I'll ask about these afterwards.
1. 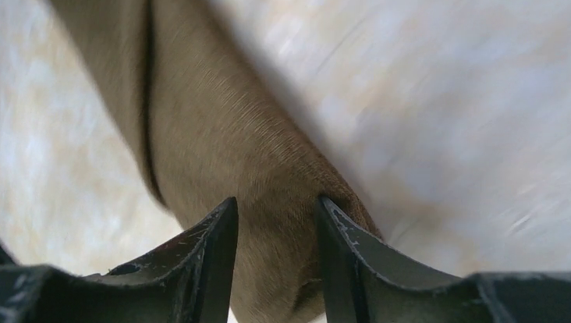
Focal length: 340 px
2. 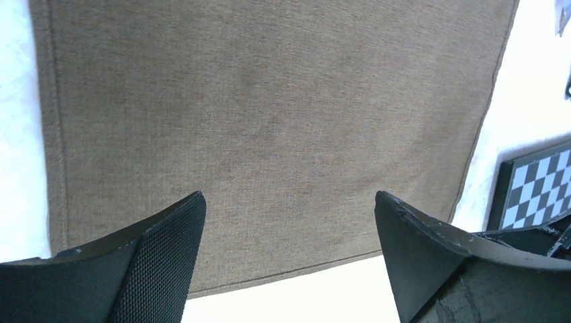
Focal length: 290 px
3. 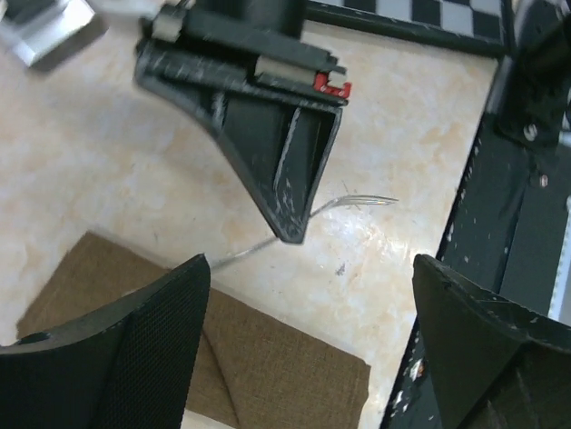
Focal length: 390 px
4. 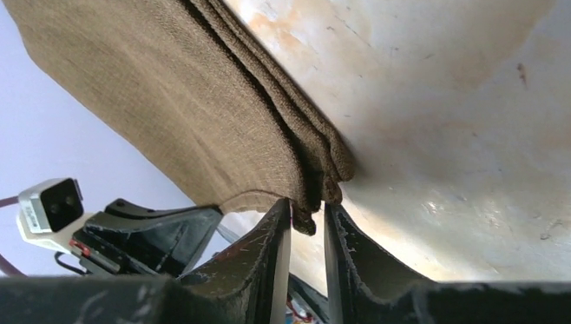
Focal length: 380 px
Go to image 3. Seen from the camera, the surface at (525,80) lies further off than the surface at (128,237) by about 8.4 centimetres.
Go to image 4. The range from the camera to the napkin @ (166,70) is 20.4 centimetres.
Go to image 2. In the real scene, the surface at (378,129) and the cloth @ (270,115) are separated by 12.8 centimetres, point to point.
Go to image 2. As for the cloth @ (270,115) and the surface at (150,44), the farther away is the cloth @ (270,115).
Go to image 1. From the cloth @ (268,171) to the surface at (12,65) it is 24.0 centimetres.
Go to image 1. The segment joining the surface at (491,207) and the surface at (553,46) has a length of 5.8 centimetres.
